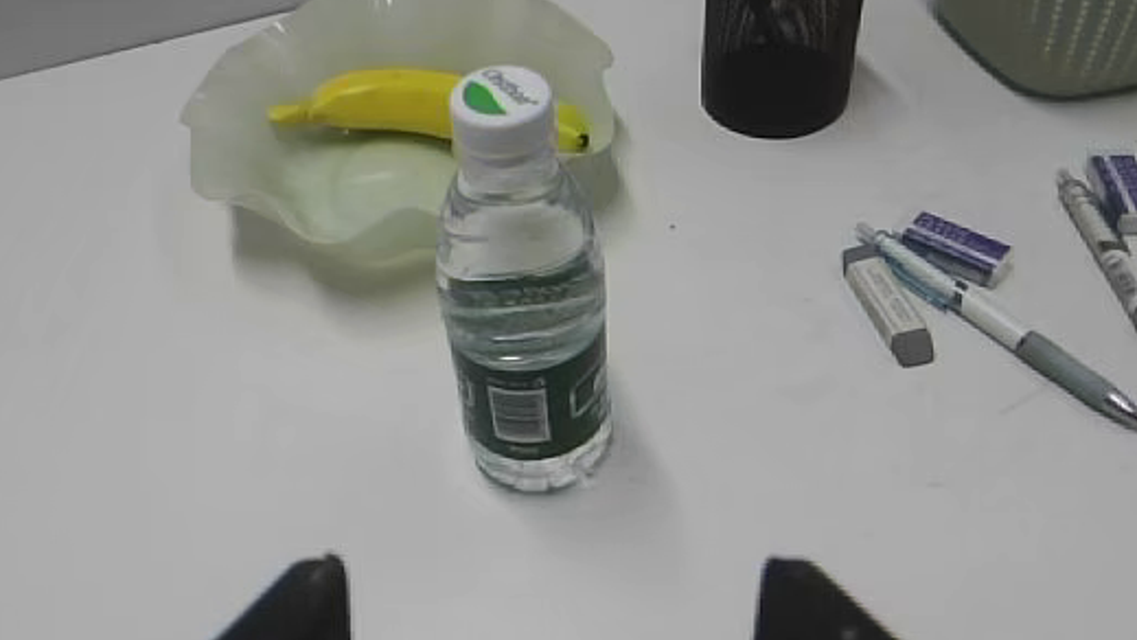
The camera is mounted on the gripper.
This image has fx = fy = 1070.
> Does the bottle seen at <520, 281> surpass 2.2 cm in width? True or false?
True.
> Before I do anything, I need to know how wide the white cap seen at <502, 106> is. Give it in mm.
Roughly 30 mm.
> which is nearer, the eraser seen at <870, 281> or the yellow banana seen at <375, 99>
The eraser.
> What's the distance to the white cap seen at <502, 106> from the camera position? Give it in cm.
Roughly 31.1 cm.
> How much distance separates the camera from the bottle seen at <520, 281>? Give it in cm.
Roughly 33.9 cm.
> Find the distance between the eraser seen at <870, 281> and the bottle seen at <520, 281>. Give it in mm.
Roughly 209 mm.
